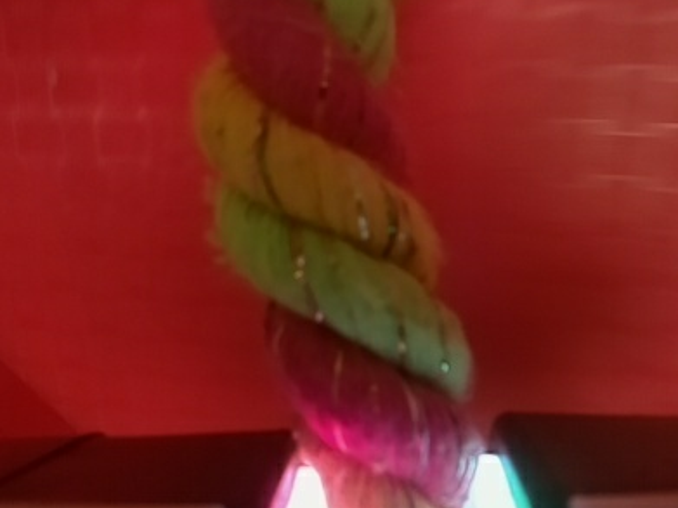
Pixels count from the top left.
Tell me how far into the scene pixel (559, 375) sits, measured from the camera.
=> 10.0cm.
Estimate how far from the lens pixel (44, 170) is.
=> 10.7cm.
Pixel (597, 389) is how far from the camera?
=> 10.0cm.
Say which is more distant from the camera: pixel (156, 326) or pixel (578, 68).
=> Pixel (156, 326).
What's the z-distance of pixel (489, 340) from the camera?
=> 10.0cm.
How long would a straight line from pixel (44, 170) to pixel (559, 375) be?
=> 10.1cm.
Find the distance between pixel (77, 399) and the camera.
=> 12.0cm.
